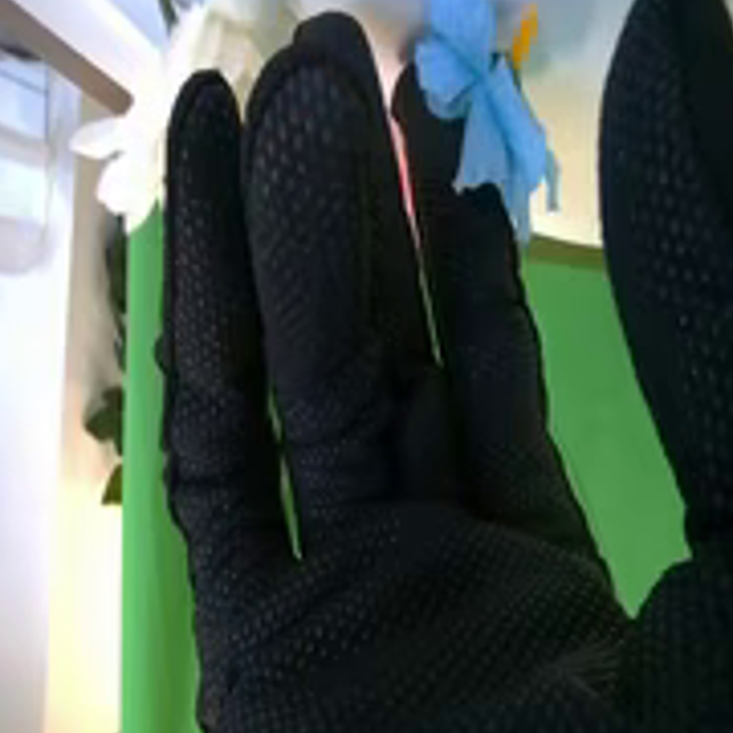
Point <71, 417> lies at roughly 107 inches from the camera.
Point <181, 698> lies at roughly 33 inches from the camera.
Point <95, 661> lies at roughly 118 inches from the camera.
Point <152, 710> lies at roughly 33 inches from the camera.
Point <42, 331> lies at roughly 106 inches from the camera.
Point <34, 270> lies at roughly 106 inches from the camera.
